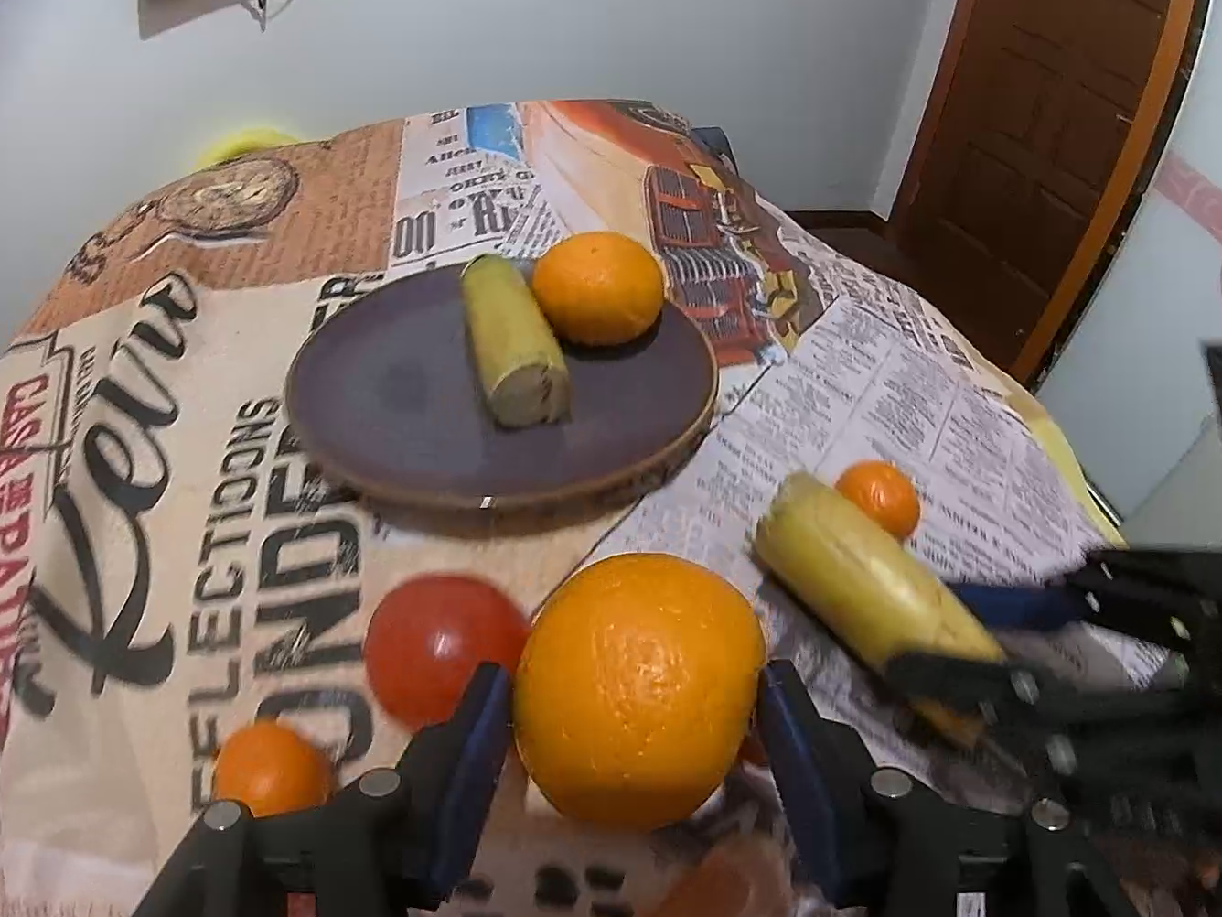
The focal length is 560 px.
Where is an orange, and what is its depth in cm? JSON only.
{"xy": [644, 658], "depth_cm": 10.0}
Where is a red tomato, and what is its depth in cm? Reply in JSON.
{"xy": [435, 625], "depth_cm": 12.9}
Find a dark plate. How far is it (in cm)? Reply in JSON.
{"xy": [385, 402], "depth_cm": 22.2}
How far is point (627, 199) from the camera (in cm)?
35.3
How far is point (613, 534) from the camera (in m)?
0.20
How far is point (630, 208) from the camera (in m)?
0.35
